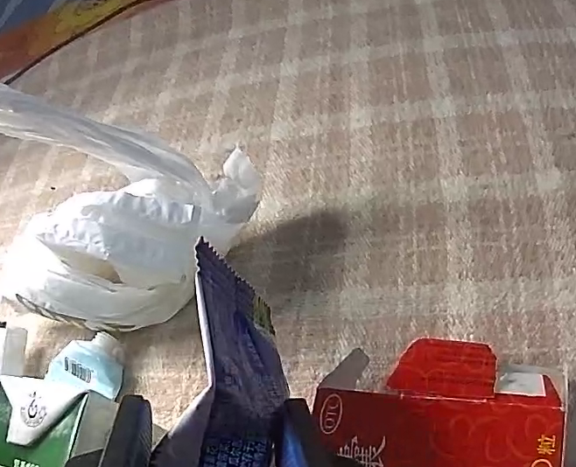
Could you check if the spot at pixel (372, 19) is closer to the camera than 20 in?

Yes.

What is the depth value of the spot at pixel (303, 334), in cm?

19.7 cm.

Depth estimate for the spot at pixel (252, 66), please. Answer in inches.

11.9 in.

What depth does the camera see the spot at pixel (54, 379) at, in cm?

20.5 cm.

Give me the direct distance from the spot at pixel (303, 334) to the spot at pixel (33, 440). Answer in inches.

4.1 in.

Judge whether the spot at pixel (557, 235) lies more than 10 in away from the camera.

No.

